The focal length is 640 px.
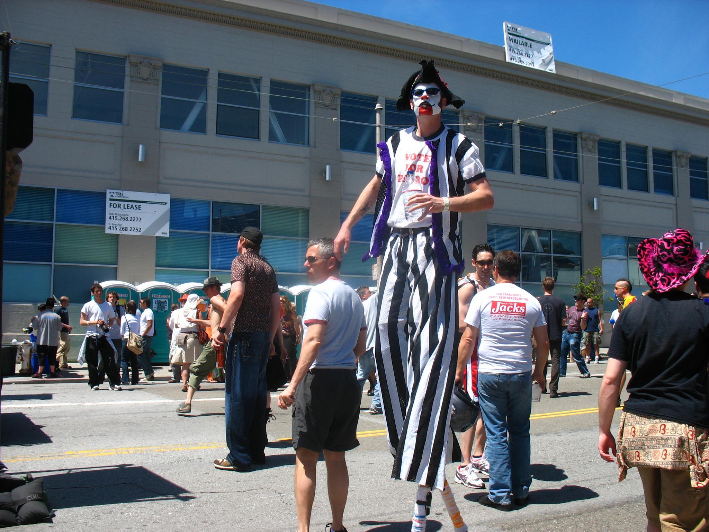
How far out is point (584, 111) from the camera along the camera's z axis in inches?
1072

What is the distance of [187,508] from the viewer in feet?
14.7

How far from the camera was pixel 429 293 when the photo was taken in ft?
11.1

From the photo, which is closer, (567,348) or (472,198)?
(472,198)

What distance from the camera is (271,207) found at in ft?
69.1

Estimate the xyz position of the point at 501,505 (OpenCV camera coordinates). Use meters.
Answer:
(1.07, 1.75, 4.64)

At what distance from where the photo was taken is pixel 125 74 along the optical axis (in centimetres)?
1923

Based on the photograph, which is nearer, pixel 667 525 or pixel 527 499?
pixel 667 525

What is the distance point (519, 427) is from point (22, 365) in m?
12.8

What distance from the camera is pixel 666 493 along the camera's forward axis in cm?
294

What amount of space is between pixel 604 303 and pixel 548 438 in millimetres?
21893

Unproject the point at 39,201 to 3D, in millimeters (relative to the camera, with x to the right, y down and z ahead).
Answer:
(-9050, -1844, 18234)

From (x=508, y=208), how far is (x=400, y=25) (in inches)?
318

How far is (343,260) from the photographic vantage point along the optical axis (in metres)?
22.7

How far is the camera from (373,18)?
22859 millimetres

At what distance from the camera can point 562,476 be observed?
221 inches

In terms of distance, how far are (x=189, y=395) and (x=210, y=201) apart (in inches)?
487

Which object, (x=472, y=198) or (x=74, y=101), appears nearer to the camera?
(x=472, y=198)

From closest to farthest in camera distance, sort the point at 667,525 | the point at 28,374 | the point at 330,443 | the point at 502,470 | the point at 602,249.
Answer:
the point at 667,525, the point at 330,443, the point at 502,470, the point at 28,374, the point at 602,249

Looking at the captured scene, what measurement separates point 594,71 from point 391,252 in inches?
1090

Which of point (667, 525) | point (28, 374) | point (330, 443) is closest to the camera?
point (667, 525)

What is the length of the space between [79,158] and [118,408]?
11.4 meters

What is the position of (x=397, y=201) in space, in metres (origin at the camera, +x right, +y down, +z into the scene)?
(0.24, -0.36, 3.57)
